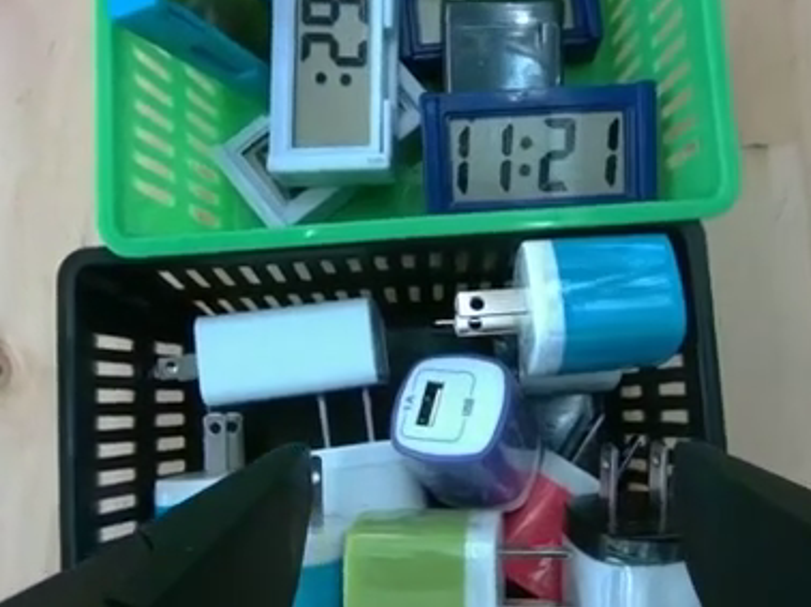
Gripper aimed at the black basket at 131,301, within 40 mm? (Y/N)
N
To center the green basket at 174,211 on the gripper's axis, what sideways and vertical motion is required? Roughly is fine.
left 80 mm, then up 26 mm
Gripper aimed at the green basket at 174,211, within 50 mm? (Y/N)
N
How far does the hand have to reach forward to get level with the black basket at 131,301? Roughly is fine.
~77 mm
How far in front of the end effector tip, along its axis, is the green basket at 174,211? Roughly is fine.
~94 mm
